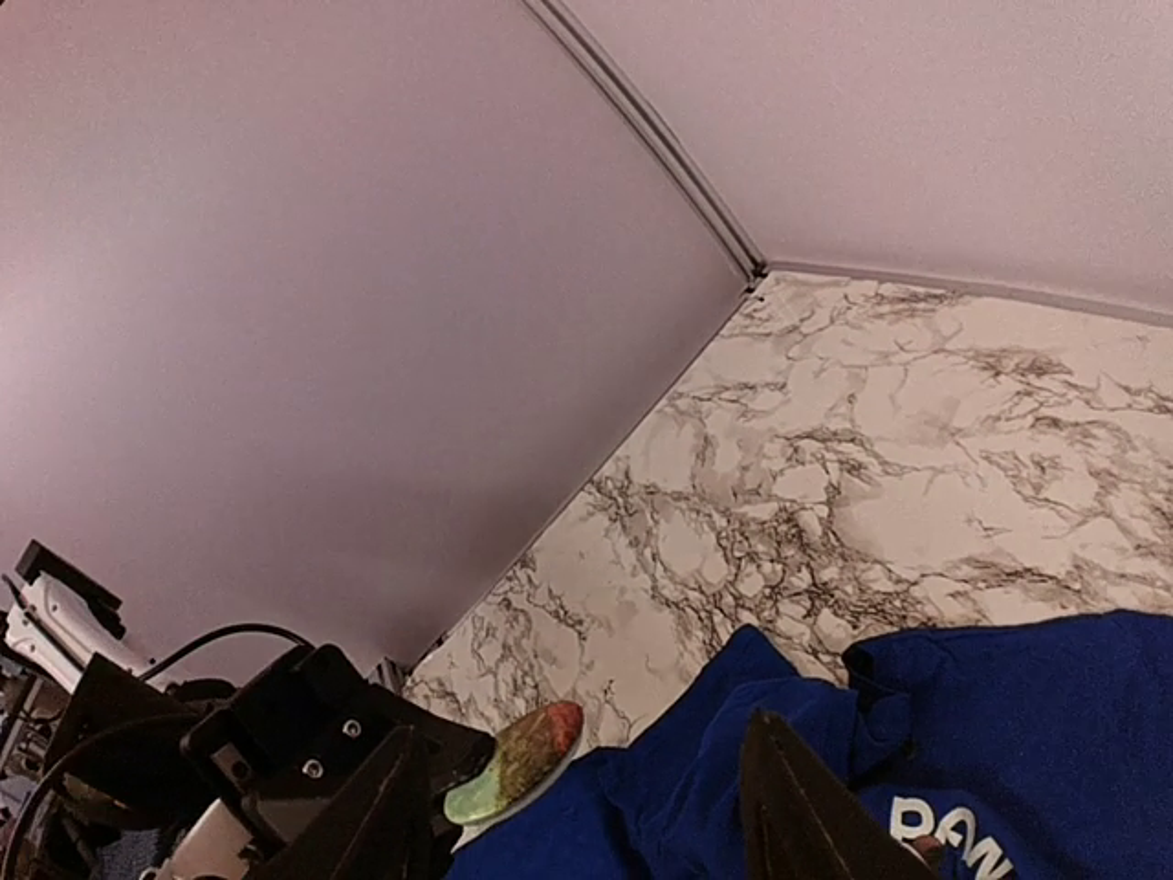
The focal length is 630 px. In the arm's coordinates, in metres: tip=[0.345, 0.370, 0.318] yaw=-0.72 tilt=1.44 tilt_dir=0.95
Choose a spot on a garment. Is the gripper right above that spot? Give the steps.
Garment: at (1012, 743)
Where the gripper would land: below the image
Gap right in the image ≈ 0.067 m
Gap up in the image ≈ 0.067 m
Image right, in the arm's axes = (cos(yaw), sin(yaw)) = (cos(-0.72), sin(-0.72)) = (0.752, -0.659)
Image up, in the arm's axes = (-sin(yaw), cos(yaw)) = (0.659, 0.752)
Move = gap right × image right + gap up × image up = 0.067 × (0.752, -0.659) + 0.067 × (0.659, 0.752) = (0.095, 0.006) m
Goal = tip + move = (0.345, 0.370) + (0.095, 0.006) = (0.440, 0.376) m
Distance to move = √(0.095² + 0.006²) = 0.095 m
Lined up (within 0.02 m)? 0.095 ≥ 0.02, so no
